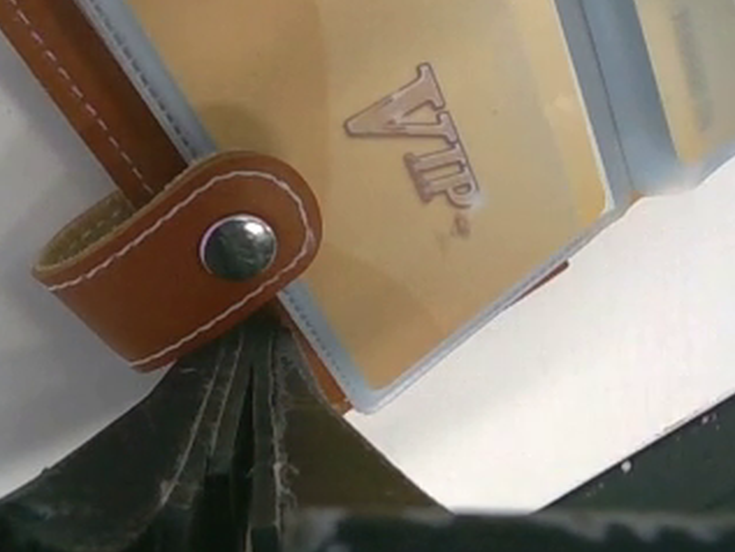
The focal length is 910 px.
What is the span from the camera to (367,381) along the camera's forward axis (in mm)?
148

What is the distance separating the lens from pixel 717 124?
0.522 ft

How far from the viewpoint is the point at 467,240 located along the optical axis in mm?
145

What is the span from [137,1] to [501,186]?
0.065 m

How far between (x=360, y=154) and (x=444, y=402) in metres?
0.072

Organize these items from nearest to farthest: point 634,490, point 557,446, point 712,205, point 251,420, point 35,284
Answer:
point 251,420
point 35,284
point 712,205
point 557,446
point 634,490

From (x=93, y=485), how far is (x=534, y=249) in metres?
0.094

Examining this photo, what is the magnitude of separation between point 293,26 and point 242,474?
56mm

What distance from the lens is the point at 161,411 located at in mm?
99

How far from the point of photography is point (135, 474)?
0.083 m

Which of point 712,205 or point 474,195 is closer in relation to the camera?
point 474,195

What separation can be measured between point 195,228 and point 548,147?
61 mm

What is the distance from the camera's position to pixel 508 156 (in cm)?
14.1

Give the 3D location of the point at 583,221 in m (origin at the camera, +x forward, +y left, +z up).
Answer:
(0.157, -0.036, 0.009)

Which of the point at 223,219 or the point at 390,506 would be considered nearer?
the point at 390,506

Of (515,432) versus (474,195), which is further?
(515,432)

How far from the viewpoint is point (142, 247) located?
11.3 centimetres

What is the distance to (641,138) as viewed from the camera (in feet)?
0.508

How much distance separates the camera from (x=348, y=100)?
4.83 inches

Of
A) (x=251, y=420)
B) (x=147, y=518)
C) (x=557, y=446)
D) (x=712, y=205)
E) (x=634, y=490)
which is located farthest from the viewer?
(x=634, y=490)

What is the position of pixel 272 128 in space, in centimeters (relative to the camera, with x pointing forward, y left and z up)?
(11.9, 1.3, 2.0)

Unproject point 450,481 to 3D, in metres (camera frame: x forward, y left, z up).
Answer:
(0.199, -0.017, -0.044)
